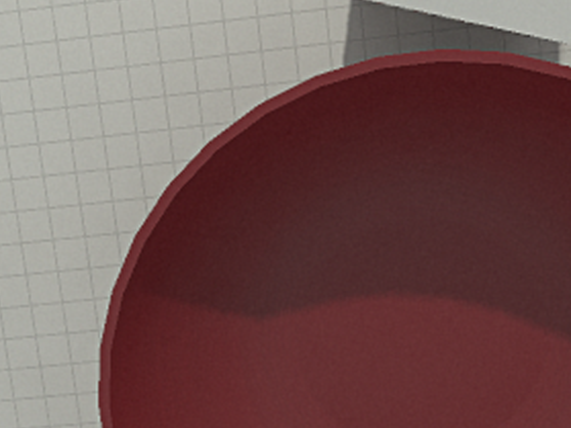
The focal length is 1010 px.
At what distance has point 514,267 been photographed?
1.022ft

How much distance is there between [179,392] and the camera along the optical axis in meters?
0.30

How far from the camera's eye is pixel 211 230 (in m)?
0.29

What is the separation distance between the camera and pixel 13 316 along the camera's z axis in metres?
0.32

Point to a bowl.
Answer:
[465, 338]

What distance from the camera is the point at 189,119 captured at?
12.05 inches

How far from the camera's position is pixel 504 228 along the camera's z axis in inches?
12.13

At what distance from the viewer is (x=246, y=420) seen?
1.032ft
